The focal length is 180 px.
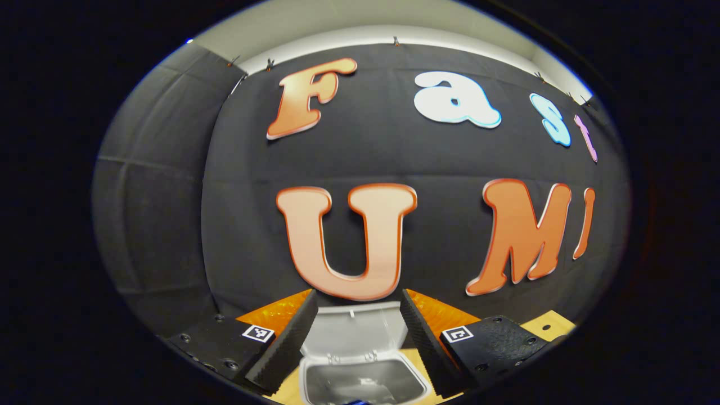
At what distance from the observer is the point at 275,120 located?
468 millimetres

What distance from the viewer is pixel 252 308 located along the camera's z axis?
432 mm

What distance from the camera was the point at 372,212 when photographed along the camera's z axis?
0.360 metres

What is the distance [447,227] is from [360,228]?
0.189 metres

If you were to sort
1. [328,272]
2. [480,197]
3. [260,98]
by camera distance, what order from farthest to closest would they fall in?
[260,98], [328,272], [480,197]

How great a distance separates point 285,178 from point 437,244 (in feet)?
1.336

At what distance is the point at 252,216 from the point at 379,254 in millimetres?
369

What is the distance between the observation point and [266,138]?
468 mm

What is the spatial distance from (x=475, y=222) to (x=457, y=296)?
208 mm

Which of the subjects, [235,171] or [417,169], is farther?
[235,171]

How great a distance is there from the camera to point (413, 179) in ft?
1.210

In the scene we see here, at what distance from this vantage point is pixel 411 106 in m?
0.377

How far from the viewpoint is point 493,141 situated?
0.326 meters

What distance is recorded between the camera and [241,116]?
501 mm

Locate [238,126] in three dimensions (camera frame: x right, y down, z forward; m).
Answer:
(-0.450, -0.326, 0.496)

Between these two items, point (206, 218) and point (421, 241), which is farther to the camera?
point (206, 218)

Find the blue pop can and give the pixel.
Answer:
(354, 404)

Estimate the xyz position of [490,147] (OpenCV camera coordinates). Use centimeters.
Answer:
(31.4, -15.5, 32.9)

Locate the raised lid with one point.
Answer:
[354, 338]
